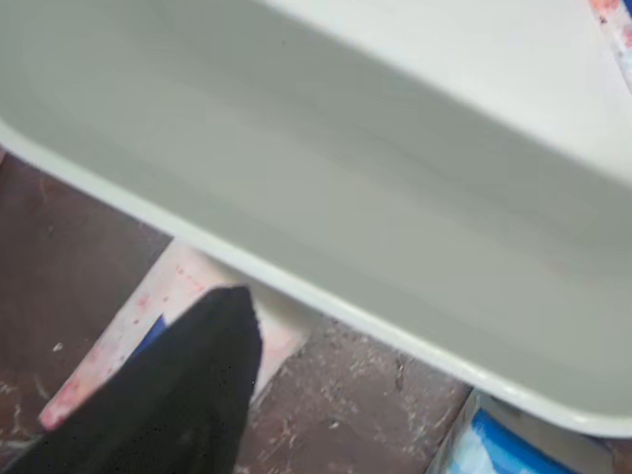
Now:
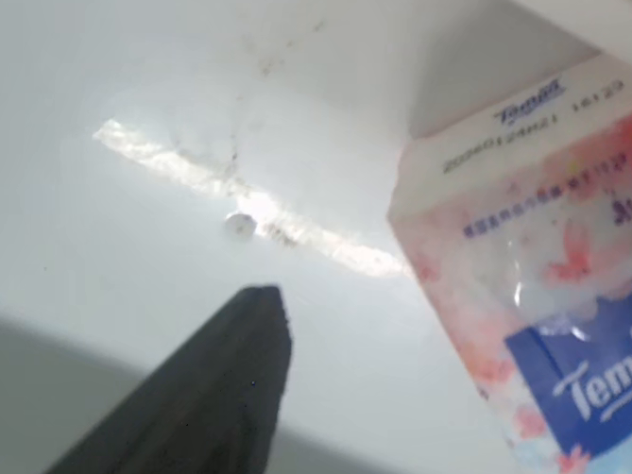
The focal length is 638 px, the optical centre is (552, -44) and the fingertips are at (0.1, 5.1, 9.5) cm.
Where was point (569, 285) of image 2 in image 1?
out of view
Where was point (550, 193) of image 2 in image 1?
out of view
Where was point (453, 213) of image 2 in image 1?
out of view
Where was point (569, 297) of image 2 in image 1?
out of view
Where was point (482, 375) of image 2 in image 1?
[602, 7]
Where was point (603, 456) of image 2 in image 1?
out of view
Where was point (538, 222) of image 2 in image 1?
out of view
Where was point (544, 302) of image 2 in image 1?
out of view
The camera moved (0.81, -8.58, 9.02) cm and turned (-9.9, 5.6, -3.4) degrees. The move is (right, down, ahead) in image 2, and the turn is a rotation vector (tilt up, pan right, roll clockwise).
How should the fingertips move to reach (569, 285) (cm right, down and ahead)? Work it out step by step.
Match in image 1: out of view, so can't triangulate
Depth by eye ≈ 10.4 cm
Right of the camera ≈ 0.3 cm
Down from the camera ≈ 5.0 cm
Offset = (right, down, depth) - fingertips = (0.3, 5.0, 10.4) - (0.1, 5.1, 9.5) = (0.2, -0.1, 0.9) cm
Would closing now pinch that exact spot? maybe
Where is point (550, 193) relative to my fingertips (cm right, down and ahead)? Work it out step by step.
Match in image 1: out of view, so can't triangulate
Depth by eye ≈ 10.0 cm
Right of the camera ≈ 0.0 cm
Down from the camera ≈ 3.5 cm
Offset = (right, down, depth) - fingertips = (0.0, 3.5, 10.0) - (0.1, 5.1, 9.5) = (-0.1, -1.6, 0.5) cm
Would closing now pinch that exact spot? maybe
